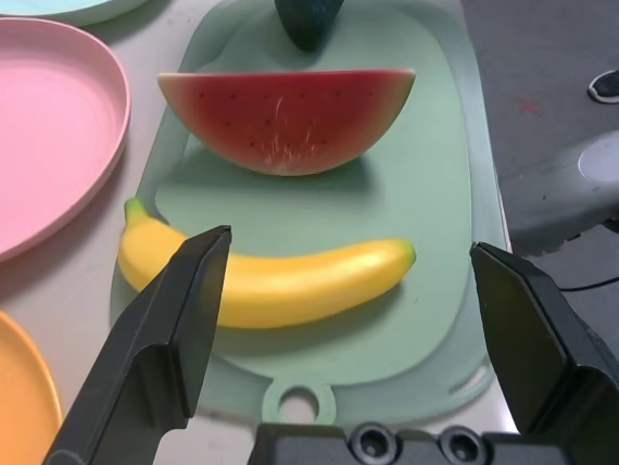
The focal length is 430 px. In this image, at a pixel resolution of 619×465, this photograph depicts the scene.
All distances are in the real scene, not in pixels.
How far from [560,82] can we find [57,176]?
1.426 metres

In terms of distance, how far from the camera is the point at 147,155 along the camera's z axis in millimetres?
260

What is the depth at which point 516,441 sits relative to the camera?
0.204 feet

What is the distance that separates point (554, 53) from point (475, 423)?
1.483 m

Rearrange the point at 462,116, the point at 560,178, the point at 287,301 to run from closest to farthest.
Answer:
the point at 287,301
the point at 462,116
the point at 560,178

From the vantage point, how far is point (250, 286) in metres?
0.189

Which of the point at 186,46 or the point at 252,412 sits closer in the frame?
the point at 252,412

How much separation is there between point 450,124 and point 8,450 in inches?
10.89

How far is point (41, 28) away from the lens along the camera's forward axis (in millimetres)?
279

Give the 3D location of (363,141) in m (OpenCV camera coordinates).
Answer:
(0.028, -0.047, 0.220)

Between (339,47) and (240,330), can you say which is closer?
(240,330)

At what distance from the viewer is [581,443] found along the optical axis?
3.20 inches

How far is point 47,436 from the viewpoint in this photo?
17.8cm

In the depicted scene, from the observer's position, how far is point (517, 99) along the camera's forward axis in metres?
1.242

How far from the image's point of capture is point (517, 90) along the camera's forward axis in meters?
1.258

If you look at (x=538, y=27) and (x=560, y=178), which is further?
(x=538, y=27)

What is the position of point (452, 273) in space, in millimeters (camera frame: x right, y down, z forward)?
(72, 21, 215)

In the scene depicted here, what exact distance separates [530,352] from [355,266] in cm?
10.6

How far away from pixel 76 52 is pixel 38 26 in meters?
0.030

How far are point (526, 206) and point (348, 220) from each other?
0.344 meters

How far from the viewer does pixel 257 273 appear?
0.635 ft

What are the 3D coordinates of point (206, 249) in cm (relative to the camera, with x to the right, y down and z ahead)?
(-2.5, 0.4, 10.7)

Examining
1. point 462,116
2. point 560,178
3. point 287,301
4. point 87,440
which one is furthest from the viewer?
point 560,178
